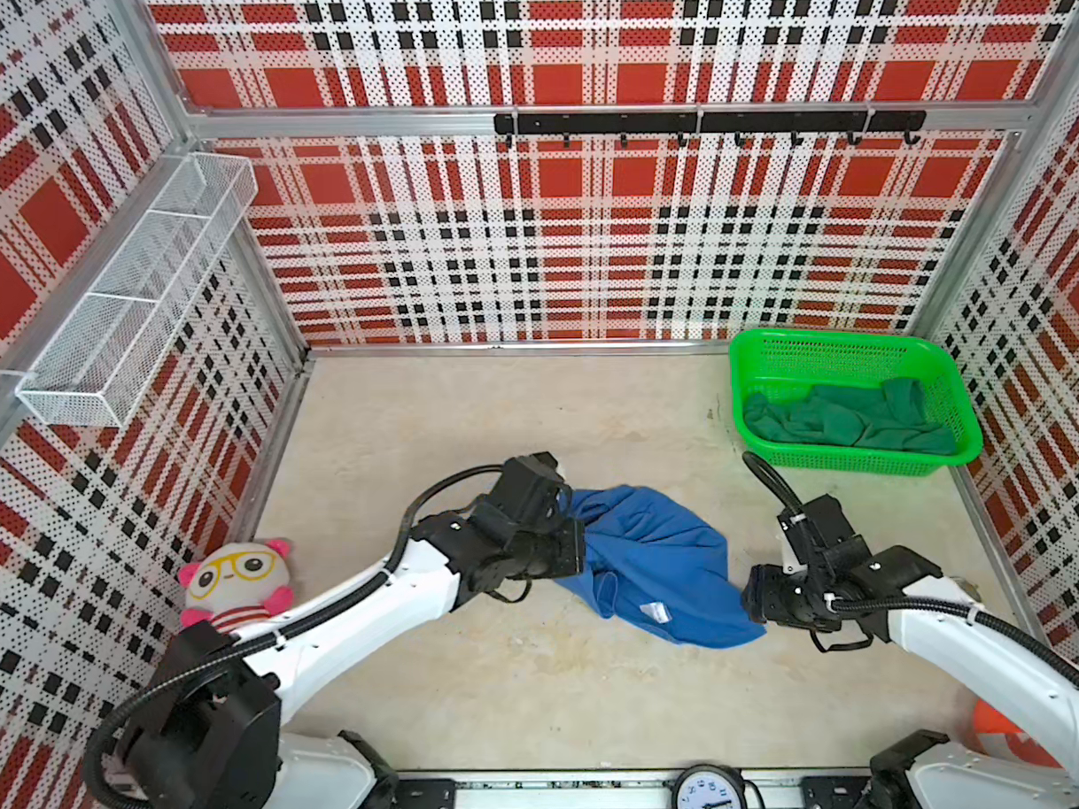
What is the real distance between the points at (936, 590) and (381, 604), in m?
0.476
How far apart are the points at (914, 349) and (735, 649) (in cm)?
61.1
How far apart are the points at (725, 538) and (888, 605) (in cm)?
40.0
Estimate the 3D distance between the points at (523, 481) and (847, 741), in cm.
55.4
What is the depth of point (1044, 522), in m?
0.932
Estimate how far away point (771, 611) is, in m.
0.753
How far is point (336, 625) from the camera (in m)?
0.484
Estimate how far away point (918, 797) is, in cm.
63.0
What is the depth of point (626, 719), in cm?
82.1
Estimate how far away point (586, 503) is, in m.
0.990
